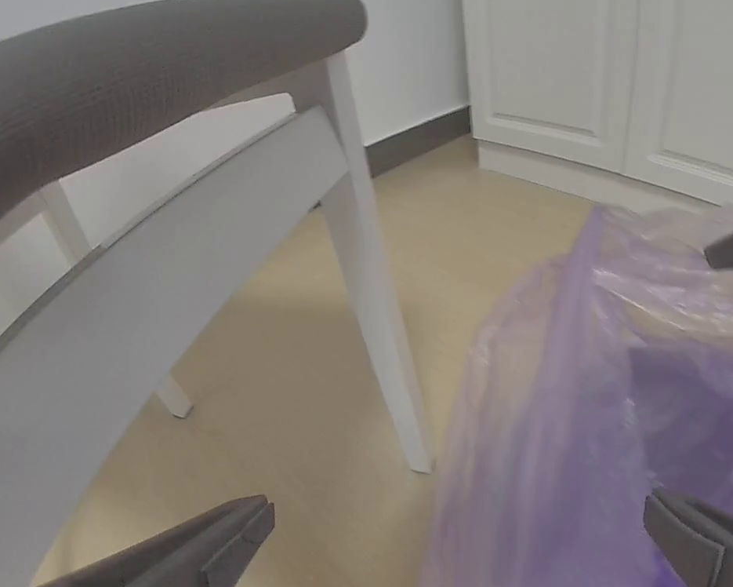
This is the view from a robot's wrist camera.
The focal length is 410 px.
From the viewpoint of this photo, pixel column 348, row 151 is twenty-two centimetres away.
Pixel column 258, row 472 and pixel column 121, row 289 are forty-four centimetres apart.
Taking depth into account, pixel column 327, row 519 and pixel column 670, row 31 are eighty-eight centimetres apart.
The distance between the camera and pixel column 670, row 31 comes out to forty-eight centimetres.
Pixel column 121, row 289 is at a depth of eleven centimetres.
